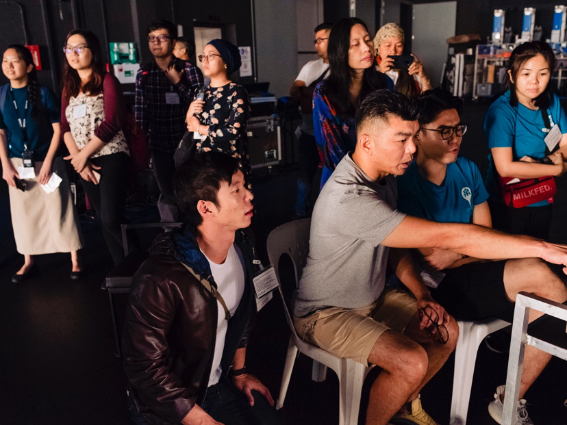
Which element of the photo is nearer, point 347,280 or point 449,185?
point 347,280

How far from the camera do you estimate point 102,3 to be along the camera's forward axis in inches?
245

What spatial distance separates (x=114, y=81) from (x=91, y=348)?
1.40m

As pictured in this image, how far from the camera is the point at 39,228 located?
3.16 meters

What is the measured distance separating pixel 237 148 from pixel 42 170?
122 centimetres

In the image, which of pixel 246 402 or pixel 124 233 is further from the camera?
pixel 124 233

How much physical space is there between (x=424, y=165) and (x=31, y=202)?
2419 millimetres

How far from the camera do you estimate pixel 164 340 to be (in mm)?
1263

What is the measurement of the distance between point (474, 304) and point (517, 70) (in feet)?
3.56

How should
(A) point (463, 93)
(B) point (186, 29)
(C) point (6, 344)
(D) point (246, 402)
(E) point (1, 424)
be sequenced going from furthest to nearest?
(A) point (463, 93), (B) point (186, 29), (C) point (6, 344), (E) point (1, 424), (D) point (246, 402)

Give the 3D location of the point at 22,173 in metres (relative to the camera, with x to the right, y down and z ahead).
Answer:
(-1.56, -0.23, 2.98)

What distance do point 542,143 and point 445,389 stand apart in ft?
3.79

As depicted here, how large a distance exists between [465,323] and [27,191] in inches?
104

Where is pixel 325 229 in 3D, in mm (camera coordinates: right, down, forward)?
(133, 54, 1570)

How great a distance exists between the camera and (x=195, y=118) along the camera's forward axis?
2663mm

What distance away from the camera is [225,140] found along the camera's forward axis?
2.61 metres

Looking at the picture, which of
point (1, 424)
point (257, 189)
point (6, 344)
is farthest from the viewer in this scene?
point (257, 189)

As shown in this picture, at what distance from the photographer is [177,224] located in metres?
2.07

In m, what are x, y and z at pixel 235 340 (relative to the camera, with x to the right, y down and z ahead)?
(-0.15, 0.39, 1.52)

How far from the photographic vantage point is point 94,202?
2791 mm

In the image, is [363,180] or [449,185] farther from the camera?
[449,185]

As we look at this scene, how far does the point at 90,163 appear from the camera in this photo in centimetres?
270

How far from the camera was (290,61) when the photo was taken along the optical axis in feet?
29.3
